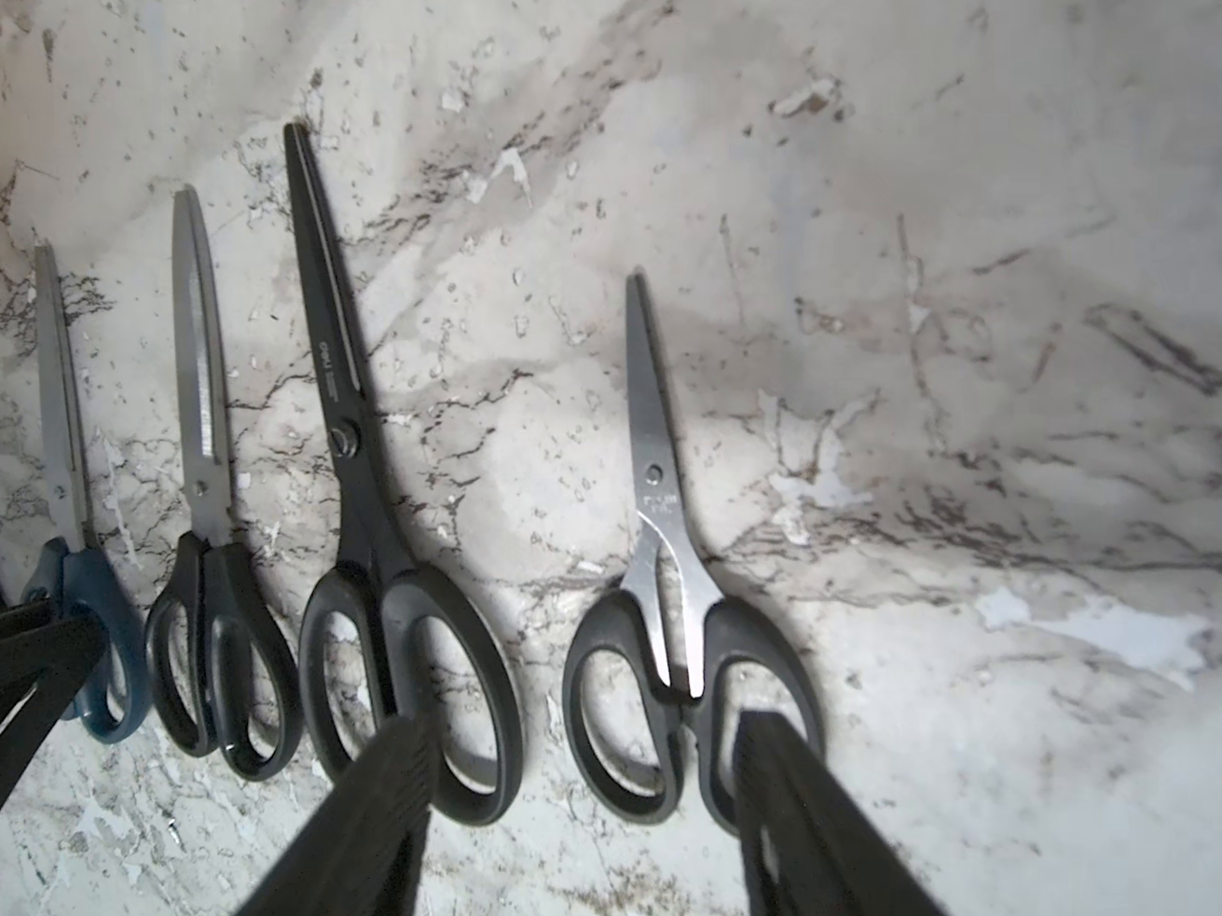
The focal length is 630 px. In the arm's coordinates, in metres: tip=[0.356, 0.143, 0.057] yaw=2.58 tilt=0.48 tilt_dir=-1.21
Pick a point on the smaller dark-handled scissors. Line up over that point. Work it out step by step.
Smaller dark-handled scissors: at (732, 635)
Spot straight below the gripper: (655, 604)
Error right in the picture ≈ 0.017 m
Error up in the picture ≈ -0.001 m
Picture right, in the arm's axes = (cos(yaw), sin(yaw)) = (cos(2.58), sin(2.58)) = (-0.846, 0.533)
Picture up, in the arm's axes = (-sin(yaw), cos(yaw)) = (-0.533, -0.846)
Move = error right · picture right + error up · picture up = 0.017 · (-0.846, 0.533) + (-0.001) · (-0.533, -0.846) = (-0.014, 0.010) m
Goal = tip + move = (0.356, 0.143) + (-0.014, 0.010) = (0.342, 0.153) m
Length of the move = √((-0.014)² + 0.010²) = 0.017 m
Already lined up (within 0.02 m)? 0.017 < 0.02, so yes
